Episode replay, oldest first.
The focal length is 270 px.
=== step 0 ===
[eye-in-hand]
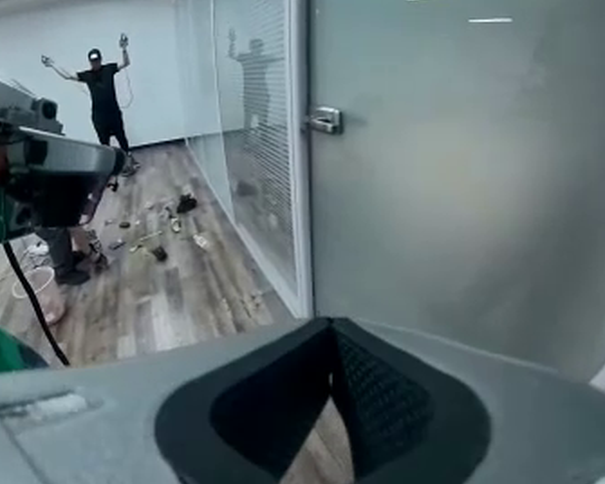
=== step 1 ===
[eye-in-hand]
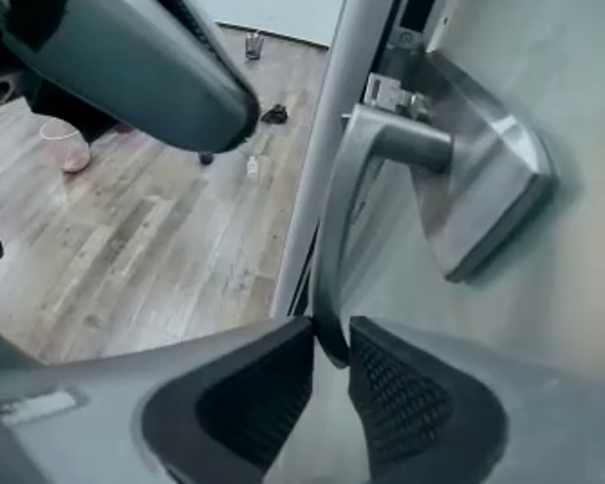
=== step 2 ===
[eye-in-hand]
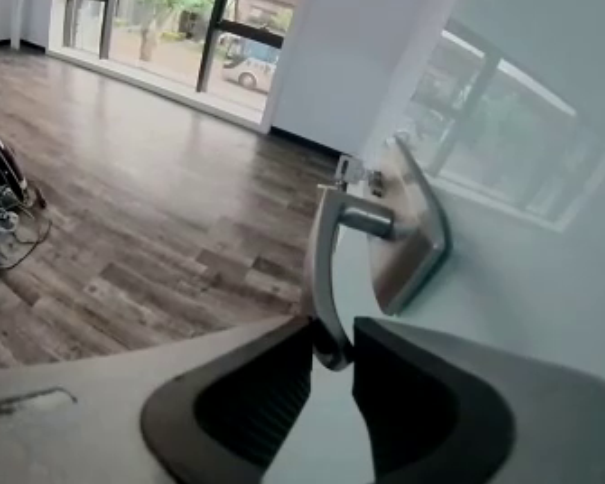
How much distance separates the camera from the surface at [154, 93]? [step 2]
around 2.600 m
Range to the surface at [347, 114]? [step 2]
around 2.277 m
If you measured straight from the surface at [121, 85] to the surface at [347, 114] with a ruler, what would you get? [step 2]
around 2.565 m
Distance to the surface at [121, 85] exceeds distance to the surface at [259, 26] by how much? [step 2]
around 0.333 m
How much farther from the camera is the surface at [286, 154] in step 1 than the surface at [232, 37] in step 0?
0.680 m
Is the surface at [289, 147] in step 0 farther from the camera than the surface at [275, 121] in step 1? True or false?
false
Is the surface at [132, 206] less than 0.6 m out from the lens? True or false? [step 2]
false
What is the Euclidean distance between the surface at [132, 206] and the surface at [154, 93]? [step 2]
around 1.970 m
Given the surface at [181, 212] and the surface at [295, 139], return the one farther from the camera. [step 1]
the surface at [295, 139]
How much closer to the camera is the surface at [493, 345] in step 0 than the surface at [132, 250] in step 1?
0.697 m
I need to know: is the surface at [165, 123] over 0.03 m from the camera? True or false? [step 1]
true
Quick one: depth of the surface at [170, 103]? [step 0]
around 4.080 m
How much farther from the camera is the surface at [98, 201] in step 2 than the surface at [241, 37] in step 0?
0.350 m
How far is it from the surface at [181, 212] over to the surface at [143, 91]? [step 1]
around 1.404 m
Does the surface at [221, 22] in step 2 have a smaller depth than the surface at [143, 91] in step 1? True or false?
false
